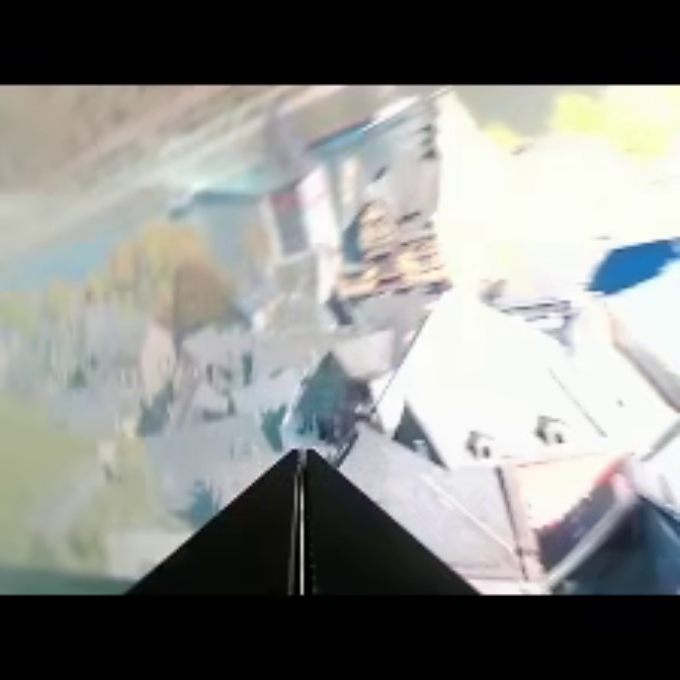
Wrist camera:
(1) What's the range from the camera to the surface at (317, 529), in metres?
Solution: The depth is 0.156 metres.
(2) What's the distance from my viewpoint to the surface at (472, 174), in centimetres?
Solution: Approximately 43.7 centimetres.
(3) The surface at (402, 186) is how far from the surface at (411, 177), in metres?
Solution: Around 0.009 metres, point to point.
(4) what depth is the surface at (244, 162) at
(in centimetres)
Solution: I'd estimate 56.1 centimetres.
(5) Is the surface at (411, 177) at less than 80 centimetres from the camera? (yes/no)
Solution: Yes
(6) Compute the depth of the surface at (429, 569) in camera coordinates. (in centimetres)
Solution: Depth: 12.9 centimetres.
